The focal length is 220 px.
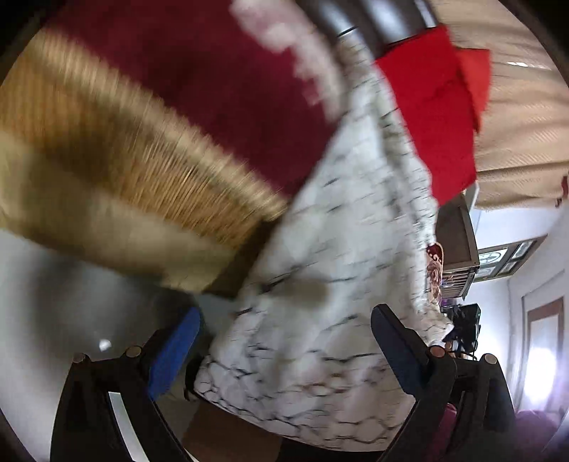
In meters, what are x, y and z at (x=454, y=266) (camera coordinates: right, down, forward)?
(1.085, 0.139, 1.071)

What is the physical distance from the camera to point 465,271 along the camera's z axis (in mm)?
1069

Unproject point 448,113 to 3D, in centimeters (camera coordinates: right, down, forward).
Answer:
(55.3, -43.8, 47.2)

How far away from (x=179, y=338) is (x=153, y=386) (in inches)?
1.15

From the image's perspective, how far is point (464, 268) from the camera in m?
1.03

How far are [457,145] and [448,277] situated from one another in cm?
102.6

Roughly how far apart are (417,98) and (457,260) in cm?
109.4

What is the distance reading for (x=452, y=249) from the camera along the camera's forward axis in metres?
1.11

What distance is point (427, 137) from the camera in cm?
52.4

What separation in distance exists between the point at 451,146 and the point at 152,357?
3.008 ft

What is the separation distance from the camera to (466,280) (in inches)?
47.10

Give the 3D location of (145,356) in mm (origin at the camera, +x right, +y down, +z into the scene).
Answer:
(-51, 41, 60)

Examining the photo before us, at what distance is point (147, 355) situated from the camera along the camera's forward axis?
62mm

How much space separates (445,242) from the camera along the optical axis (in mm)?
1157

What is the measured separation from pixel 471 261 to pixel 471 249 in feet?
0.26

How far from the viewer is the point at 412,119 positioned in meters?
0.48

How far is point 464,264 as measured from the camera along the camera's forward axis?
3.364 ft
